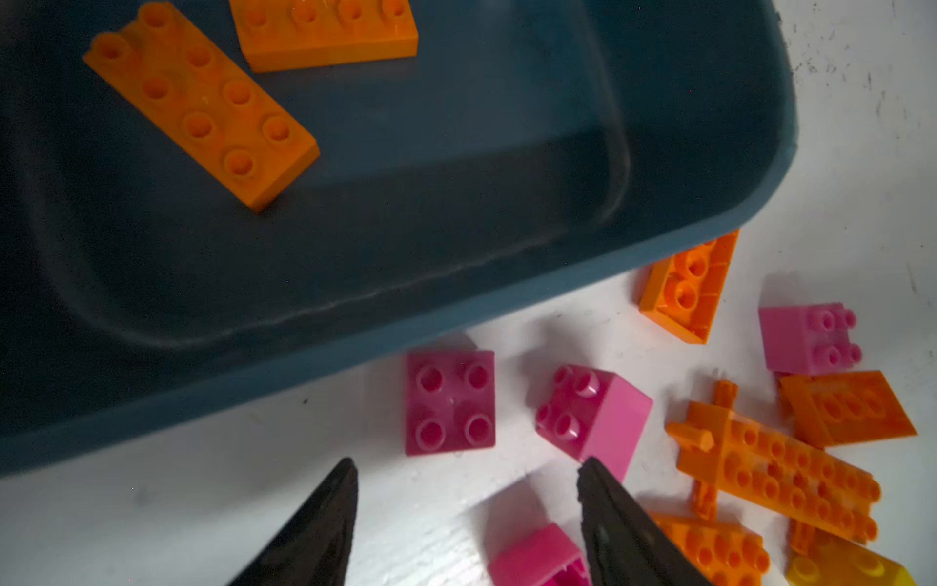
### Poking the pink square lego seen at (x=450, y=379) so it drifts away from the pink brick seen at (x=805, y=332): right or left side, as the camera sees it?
Right.

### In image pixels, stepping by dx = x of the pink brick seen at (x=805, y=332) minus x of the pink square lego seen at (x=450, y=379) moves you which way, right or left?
Right.

